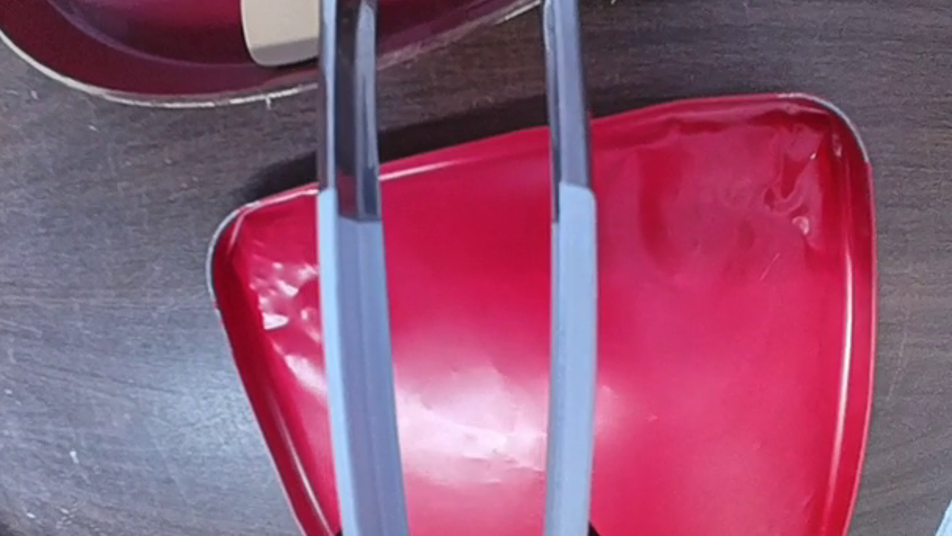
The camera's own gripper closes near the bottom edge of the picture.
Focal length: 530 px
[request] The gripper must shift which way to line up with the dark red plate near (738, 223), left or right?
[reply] Confirmed: right.
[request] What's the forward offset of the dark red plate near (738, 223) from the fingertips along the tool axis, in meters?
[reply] Something like 0.056 meters.
